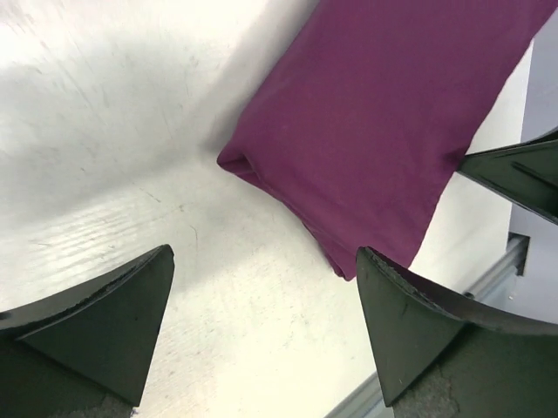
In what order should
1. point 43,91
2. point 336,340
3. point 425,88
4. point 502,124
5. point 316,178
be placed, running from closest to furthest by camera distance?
point 43,91 < point 316,178 < point 425,88 < point 336,340 < point 502,124

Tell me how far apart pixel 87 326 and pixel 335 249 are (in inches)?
9.35

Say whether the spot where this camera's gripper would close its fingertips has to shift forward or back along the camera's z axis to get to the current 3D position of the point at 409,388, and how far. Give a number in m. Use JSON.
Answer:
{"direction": "back", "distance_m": 0.059}

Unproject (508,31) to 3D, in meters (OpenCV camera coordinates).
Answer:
(0.210, -0.164, 0.307)

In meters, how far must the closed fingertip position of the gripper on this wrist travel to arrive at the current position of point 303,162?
0.089

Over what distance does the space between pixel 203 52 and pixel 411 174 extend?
195 mm

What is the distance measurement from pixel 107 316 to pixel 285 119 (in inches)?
5.97

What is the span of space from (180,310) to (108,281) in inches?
6.44

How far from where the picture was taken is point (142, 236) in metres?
0.223

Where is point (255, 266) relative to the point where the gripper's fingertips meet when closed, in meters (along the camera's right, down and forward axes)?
(-0.013, 0.028, 0.136)

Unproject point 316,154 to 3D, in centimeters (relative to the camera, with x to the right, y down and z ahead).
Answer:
(2.6, -3.8, 22.6)

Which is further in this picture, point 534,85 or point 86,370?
point 534,85

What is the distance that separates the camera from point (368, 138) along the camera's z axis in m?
0.255

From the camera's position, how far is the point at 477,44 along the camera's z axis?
0.294 meters

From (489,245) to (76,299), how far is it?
0.643 metres

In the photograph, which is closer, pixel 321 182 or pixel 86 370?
pixel 86 370

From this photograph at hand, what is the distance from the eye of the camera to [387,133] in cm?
26.8

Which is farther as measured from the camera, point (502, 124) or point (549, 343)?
point (502, 124)

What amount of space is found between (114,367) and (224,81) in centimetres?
18.9

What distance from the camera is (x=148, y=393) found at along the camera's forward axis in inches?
10.00

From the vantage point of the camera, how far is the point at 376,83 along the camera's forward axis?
24.7 centimetres

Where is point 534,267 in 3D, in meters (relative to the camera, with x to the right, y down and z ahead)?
(0.516, 0.110, 0.681)

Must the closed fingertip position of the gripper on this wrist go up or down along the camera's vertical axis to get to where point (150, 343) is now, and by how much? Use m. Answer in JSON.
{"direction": "down", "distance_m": 0.030}

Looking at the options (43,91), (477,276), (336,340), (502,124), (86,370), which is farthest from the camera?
(477,276)

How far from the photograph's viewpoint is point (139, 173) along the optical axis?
0.697 feet

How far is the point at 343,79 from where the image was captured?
0.227 meters

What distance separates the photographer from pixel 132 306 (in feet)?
0.350
